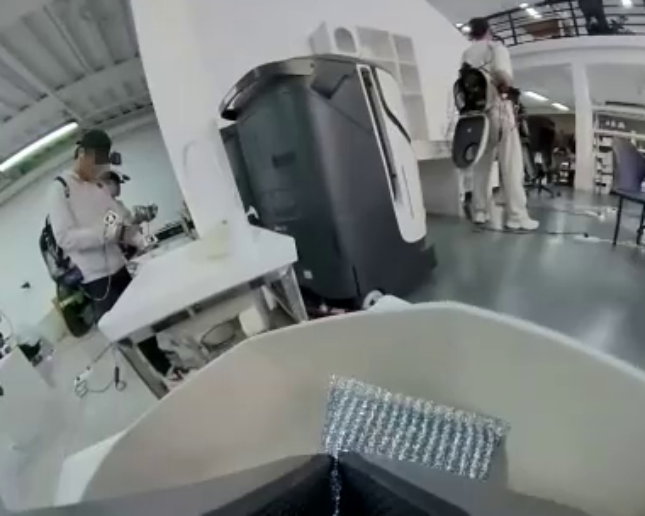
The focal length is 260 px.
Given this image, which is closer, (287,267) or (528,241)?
(287,267)

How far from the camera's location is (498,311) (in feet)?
3.188

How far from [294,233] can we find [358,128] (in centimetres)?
47.5

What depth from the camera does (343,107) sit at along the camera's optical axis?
0.911 meters

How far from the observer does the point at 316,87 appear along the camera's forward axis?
85.0 cm

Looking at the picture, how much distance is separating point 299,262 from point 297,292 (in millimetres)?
448

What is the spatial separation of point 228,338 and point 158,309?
3.157 ft

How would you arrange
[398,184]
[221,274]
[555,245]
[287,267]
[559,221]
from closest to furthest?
[221,274] < [287,267] < [398,184] < [555,245] < [559,221]

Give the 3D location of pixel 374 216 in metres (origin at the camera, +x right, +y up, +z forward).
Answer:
(0.205, 0.170, 1.041)

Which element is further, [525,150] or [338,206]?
[525,150]

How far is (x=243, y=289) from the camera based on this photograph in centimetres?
59.2

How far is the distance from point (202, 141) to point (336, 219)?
0.743 meters

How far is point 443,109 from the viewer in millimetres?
2767

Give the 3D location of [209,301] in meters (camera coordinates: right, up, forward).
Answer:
(-0.259, -0.090, 0.559)

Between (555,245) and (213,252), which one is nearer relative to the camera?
(213,252)

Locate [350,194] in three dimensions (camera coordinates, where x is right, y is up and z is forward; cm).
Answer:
(10.2, 23.8, 97.2)

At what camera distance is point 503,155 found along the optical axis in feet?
5.861

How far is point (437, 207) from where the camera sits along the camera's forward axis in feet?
8.762

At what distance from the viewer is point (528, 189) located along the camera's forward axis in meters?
3.343

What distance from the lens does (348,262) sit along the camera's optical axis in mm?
999

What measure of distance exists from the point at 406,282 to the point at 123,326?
1105mm

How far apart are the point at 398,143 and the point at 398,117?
4.70 inches

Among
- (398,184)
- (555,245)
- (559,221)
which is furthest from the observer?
(559,221)
